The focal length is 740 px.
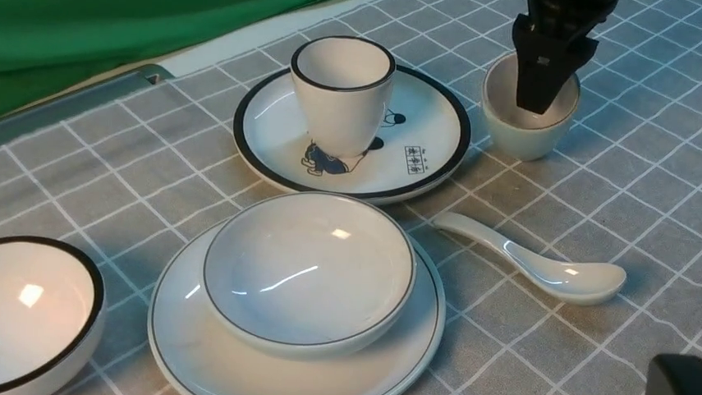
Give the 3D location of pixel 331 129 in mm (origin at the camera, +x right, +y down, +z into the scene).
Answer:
(-15, -51, 561)

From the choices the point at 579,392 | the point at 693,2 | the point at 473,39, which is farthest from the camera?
the point at 693,2

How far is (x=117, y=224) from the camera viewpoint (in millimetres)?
541

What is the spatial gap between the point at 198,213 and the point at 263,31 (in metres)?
0.26

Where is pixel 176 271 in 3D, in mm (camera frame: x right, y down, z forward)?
(-110, 47, 482)

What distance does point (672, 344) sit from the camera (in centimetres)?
46.4

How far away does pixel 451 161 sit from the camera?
1.856 ft

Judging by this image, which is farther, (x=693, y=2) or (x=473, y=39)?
(x=693, y=2)

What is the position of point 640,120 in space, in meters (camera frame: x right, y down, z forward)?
(0.259, -0.070, 0.649)

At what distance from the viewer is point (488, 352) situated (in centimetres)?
45.7

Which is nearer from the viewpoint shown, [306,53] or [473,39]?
[306,53]

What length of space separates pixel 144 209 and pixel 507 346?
0.28 m

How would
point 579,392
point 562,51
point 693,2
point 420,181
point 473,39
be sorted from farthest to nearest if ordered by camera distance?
point 693,2
point 473,39
point 420,181
point 562,51
point 579,392

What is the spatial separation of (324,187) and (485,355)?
18.4 cm

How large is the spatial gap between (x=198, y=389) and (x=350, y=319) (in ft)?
0.32

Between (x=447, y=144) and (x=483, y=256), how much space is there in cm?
11.4

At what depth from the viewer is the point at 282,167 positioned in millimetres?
579

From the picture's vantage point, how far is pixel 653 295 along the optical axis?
495 mm

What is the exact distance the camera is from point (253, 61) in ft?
2.31

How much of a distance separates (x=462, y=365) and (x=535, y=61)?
21.2 centimetres

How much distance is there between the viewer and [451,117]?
61.6 cm

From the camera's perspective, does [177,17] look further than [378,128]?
Yes

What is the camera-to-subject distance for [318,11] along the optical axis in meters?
0.78
